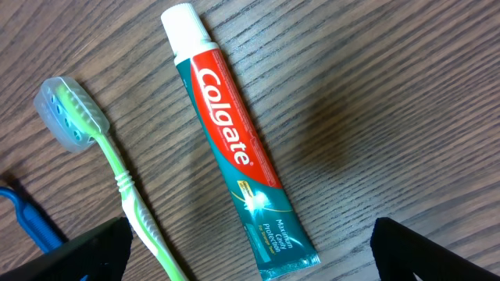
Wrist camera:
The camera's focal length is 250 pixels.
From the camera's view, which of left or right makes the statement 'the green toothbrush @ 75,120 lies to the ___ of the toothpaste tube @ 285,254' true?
Left.
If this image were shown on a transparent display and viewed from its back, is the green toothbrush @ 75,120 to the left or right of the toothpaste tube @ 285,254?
Right.
